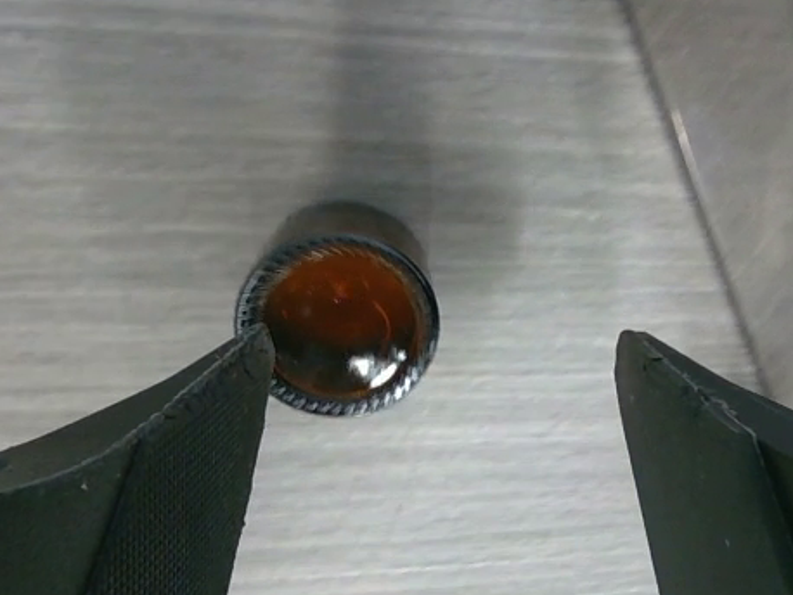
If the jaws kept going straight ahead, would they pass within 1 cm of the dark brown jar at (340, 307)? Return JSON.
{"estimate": false}
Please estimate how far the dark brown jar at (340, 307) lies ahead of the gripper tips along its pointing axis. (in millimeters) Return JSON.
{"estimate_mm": 11}
